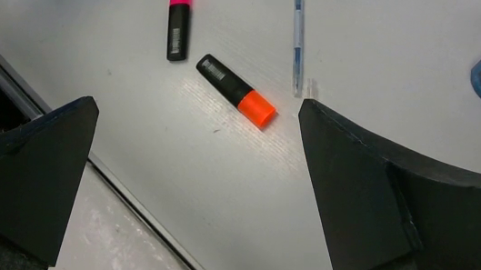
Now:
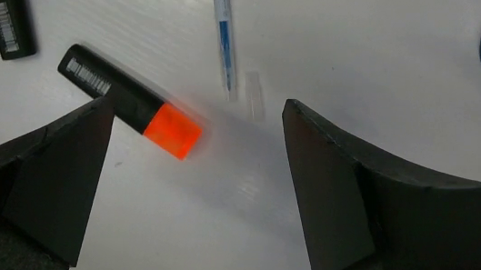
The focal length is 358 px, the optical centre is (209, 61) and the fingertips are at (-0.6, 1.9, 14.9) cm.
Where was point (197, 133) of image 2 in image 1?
[272, 112]
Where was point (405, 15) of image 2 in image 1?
[414, 55]
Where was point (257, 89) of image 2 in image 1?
[315, 90]
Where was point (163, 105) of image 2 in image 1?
[251, 91]
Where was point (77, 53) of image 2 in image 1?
[210, 57]
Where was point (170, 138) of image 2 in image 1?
[254, 113]
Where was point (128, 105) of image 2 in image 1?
[231, 87]
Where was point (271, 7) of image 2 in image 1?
[328, 45]
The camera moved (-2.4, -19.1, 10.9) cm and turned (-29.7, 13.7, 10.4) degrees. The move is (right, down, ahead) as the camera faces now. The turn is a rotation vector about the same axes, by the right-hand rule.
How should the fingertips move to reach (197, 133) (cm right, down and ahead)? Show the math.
Match in image 1: (272, 112)
Lens distortion: small
Without the rotation = (272, 112) rotated by (29.7, -13.7, -10.4) degrees = (176, -85)
Shift in y = -85 - 133 = -218 px
Pixels from centre = -85 - 61 = -146 px
Depth = (focal length * move down - pixels from centre * move ahead) / shift = (358 * (-19.1) - (-146) * 10.9) / (-218) = (-6837.8 - (-1591.4)) / (-218) = -5246.4 / (-218) = 24.1 cm
Right of the camera = (x - centre x) * depth / focal length = (197 - 209) * 24.1 / 358 = -0.8 cm
Down from the camera = (y - centre y) * depth / focal length = (133 - 61) * 24.1 / 358 = 4.8 cm
Offset = (right, down, depth) - fingertips = (-0.8, 4.8, 24.1) - (-0.6, 1.9, 14.9) = (-0.2, 2.9, 9.2) cm
Between the fingers? no
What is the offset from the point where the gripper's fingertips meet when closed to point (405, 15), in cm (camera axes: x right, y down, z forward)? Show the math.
Match in image 1: (414, 55)
Lens distortion: small
Without the rotation = (414, 55) rotated by (29.7, -13.7, -10.4) degrees = (314, -174)
Shift in y = -174 - 15 = -189 px
Pixels from centre = -174 - 61 = -235 px
Depth = (focal length * move down - pixels from centre * move ahead) / shift = (358 * (-19.1) - (-235) * 10.9) / (-189) = (-6837.8 - (-2561.5)) / (-189) = -4276.3 / (-189) = 22.6 cm
Right of the camera = (x - centre x) * depth / focal length = (405 - 209) * 22.6 / 358 = 12.4 cm
Down from the camera = (y - centre y) * depth / focal length = (15 - 61) * 22.6 / 358 = -2.9 cm
Offset = (right, down, depth) - fingertips = (12.4, -2.9, 22.6) - (-0.6, 1.9, 14.9) = (13.0, -4.8, 7.7) cm
Between the fingers? no
